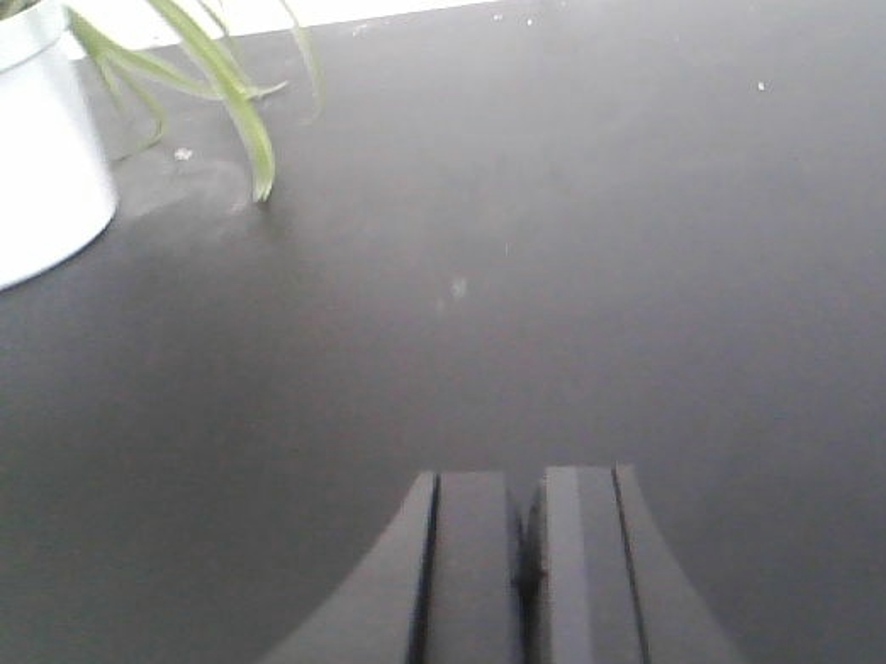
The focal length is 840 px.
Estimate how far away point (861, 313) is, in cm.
34.8
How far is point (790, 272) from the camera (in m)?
0.377
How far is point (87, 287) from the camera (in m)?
0.448
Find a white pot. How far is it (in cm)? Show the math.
Position in the image: (58, 197)
Endpoints: (58, 0), (58, 262)
Apparent span = 262 − 0 = 262 px
Physical span ≈ 14.4 cm
Distance = focal length × physical span / apparent span = 840 × 14.4 / 262 = 46.2 cm
